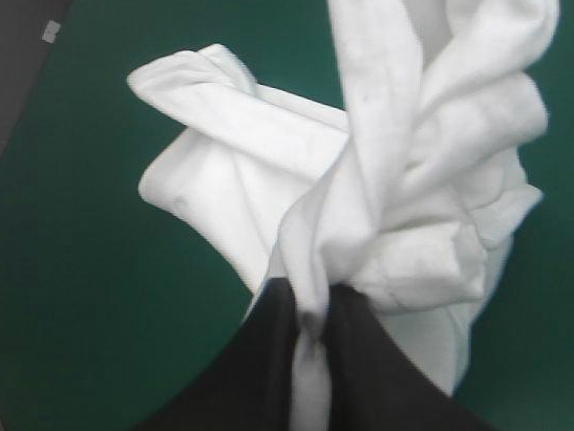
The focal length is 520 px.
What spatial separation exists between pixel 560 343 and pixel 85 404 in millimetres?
419

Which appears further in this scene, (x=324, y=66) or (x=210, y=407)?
(x=324, y=66)

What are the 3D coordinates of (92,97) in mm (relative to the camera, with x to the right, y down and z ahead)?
(-234, -144, 630)

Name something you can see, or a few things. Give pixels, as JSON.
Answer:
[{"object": "cloth", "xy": [411, 162]}]

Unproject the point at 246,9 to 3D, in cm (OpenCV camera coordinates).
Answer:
(-3.9, -19.4, 48.1)

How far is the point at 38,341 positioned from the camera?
1.917 ft

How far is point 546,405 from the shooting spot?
0.260m

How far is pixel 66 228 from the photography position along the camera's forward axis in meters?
0.599

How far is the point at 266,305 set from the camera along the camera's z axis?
4.09 inches

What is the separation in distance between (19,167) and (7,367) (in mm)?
259

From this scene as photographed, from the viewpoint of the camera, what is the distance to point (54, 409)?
537 mm

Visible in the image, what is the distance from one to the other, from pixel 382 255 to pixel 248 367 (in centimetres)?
4.5

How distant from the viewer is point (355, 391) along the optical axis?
3.04 inches

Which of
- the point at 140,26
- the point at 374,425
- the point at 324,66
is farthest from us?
the point at 140,26

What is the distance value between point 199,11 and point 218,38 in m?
0.053

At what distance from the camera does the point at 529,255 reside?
0.911 feet

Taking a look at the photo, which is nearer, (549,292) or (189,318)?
(549,292)

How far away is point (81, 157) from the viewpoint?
0.614 m
